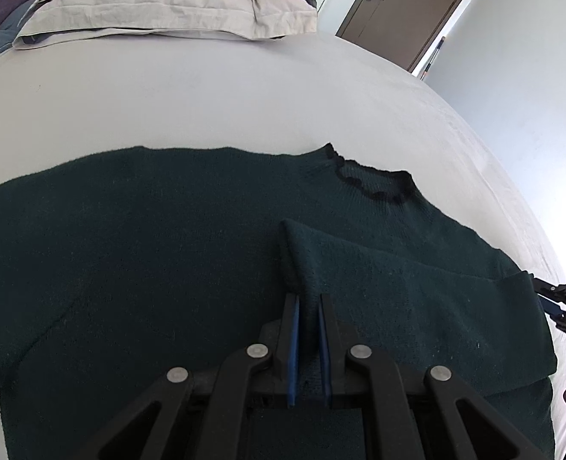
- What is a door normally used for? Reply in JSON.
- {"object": "door", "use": "closing off or giving access to a room"}
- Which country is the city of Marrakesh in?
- Morocco
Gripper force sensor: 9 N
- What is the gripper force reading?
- 9 N
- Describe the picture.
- A dark long-sleeved garment lies partly folded on a pale, bed-like surface, with black gripper fingers over it and a brown door in the background.
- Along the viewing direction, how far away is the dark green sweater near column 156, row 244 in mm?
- I'd estimate 126 mm.
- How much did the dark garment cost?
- Can't tell from the photo.
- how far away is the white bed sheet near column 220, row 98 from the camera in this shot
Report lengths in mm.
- Depth: 254 mm.
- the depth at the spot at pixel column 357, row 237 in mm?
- The depth is 187 mm.
